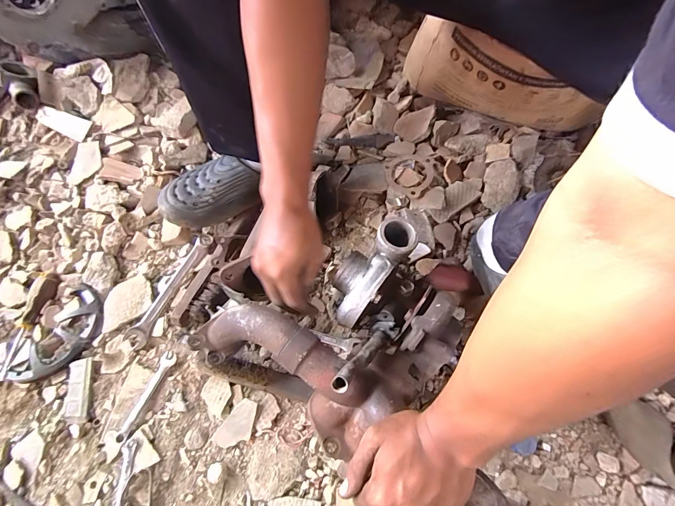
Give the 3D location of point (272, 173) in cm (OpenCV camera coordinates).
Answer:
(-7.5, -9.3, 40.6)

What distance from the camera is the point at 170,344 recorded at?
1.746ft

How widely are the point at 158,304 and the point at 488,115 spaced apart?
644 millimetres

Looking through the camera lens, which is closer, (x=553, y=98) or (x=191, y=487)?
(x=191, y=487)

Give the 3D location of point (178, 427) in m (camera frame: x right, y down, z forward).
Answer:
(-0.219, 0.241, 0.483)

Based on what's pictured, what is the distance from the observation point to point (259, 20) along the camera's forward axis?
337 mm

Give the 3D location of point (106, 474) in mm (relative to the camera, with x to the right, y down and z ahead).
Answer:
(-302, 290, 459)

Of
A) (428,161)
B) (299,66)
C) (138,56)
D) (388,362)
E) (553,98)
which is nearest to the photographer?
(299,66)

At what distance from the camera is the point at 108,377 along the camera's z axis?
20.13 inches

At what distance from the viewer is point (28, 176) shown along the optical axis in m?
0.68

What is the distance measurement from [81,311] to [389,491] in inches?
20.91

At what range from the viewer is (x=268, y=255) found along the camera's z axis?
413 millimetres

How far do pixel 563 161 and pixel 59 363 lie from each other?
0.81m

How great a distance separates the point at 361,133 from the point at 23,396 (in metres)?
0.69

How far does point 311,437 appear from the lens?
0.47m

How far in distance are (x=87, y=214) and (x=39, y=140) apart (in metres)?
0.25

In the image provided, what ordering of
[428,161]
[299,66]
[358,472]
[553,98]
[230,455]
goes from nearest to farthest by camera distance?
[358,472]
[299,66]
[230,455]
[553,98]
[428,161]

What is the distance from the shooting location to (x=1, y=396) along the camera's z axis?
19.81 inches

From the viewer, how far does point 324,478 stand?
0.45 meters

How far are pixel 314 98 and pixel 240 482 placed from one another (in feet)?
1.58

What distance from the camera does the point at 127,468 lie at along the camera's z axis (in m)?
0.46

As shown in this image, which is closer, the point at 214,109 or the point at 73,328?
the point at 214,109

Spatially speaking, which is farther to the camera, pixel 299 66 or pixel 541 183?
pixel 541 183
